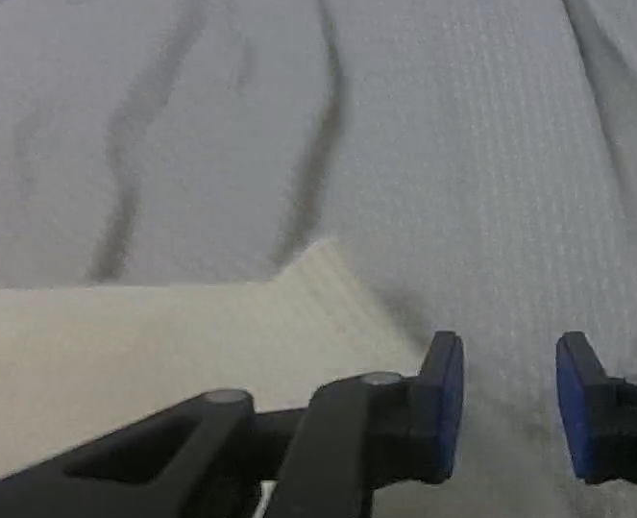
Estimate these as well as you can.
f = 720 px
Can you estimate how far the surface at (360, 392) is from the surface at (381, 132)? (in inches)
6.9
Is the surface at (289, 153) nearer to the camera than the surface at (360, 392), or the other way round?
surface at (360, 392)
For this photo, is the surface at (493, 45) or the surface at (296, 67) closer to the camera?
surface at (493, 45)
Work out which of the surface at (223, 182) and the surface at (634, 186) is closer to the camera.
surface at (634, 186)
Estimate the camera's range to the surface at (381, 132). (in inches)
10.2
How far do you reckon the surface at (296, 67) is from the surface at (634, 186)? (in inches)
6.6
